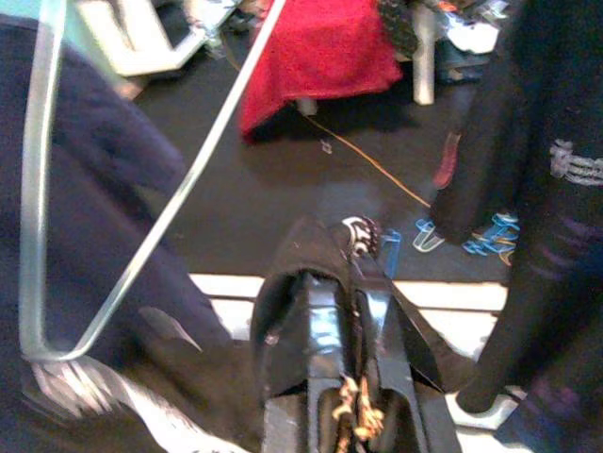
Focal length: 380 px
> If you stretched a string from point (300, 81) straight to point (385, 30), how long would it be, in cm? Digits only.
28.7
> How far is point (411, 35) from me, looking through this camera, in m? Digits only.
1.033
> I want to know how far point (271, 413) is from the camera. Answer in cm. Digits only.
6.4
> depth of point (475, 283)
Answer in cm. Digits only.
89.1
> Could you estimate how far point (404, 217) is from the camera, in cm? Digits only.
103.3
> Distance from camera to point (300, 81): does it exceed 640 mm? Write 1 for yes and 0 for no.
1
